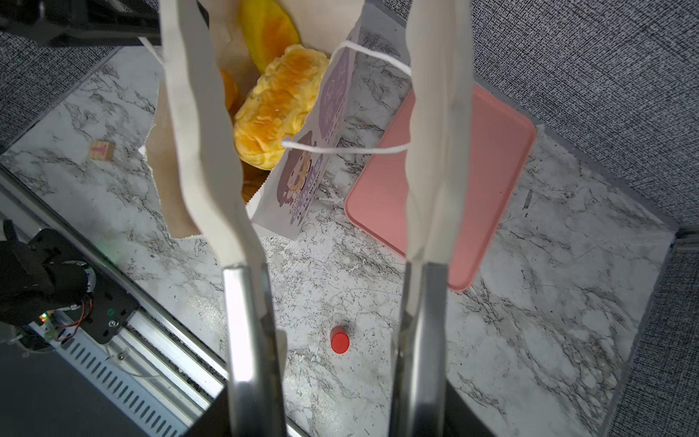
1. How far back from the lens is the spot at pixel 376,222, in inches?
18.0
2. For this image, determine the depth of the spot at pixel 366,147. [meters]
0.486
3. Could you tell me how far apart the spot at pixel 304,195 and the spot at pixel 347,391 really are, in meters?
0.315
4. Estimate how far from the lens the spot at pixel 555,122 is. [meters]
0.533
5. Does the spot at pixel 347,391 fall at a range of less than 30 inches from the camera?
Yes
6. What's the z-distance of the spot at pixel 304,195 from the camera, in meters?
0.322
